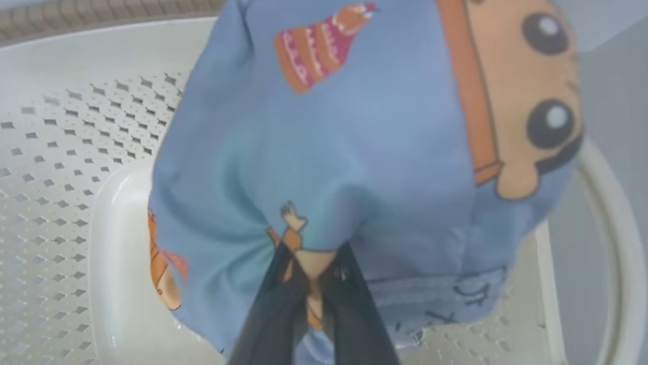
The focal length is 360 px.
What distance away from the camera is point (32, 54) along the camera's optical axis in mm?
140

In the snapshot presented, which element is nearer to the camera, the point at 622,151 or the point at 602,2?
the point at 602,2

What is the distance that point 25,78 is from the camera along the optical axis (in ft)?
0.498

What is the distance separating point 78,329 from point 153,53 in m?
0.191

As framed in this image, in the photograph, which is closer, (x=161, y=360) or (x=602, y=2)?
(x=602, y=2)

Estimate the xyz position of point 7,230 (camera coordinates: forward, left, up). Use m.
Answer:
(0.195, 0.174, -0.026)

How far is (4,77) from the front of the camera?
0.146 metres

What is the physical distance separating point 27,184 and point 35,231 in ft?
0.099

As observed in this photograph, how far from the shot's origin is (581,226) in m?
0.265

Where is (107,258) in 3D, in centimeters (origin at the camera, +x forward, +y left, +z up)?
(24.4, 14.6, -5.2)

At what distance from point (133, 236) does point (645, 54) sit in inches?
15.50

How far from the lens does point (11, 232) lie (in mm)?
197

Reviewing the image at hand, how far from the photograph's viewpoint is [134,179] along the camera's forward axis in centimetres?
24.4

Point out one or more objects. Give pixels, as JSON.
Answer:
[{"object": "clothes", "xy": [355, 132]}, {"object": "basket", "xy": [37, 132]}]

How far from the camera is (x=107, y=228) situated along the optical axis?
0.243m

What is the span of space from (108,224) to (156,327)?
77 mm

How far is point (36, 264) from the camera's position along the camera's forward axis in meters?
0.212
